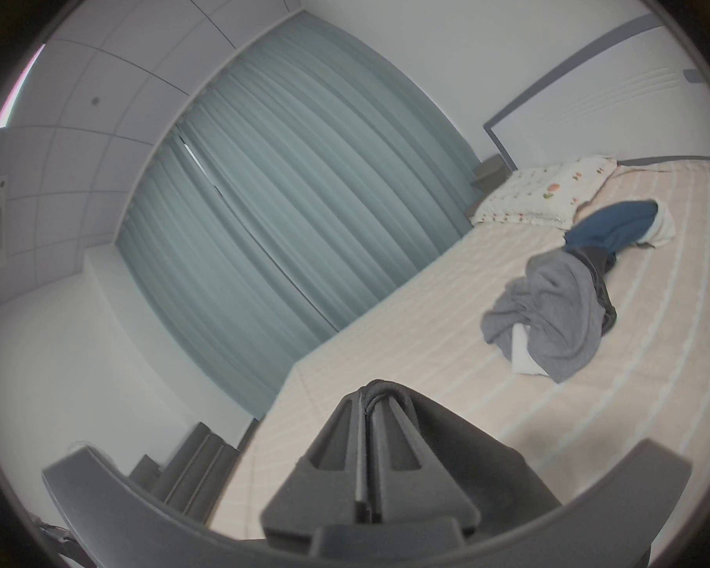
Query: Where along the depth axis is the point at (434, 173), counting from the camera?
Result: 1.30 m
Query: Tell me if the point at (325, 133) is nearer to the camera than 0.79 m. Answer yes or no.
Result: no
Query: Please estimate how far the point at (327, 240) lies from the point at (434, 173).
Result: 0.93 m
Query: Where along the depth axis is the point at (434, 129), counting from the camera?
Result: 1.22 m
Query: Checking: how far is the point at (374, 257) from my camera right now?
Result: 1.44 m
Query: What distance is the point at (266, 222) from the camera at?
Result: 1.43 m
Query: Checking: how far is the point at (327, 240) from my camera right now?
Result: 1.43 m
